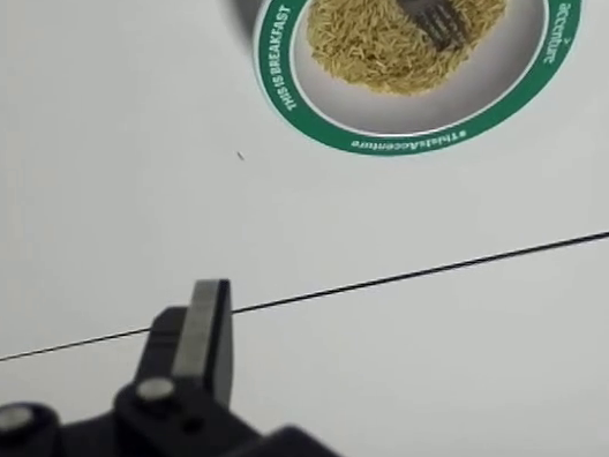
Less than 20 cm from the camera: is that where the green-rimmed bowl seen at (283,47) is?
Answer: nope
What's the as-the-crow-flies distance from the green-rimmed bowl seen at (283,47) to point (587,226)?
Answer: The distance is about 34.2 cm.
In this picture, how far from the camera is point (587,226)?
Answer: Estimated at 62.4 cm.
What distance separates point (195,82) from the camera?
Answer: It's about 46.3 cm away.
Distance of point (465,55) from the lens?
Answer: It's about 44.4 cm away.
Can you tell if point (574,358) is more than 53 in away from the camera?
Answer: nope
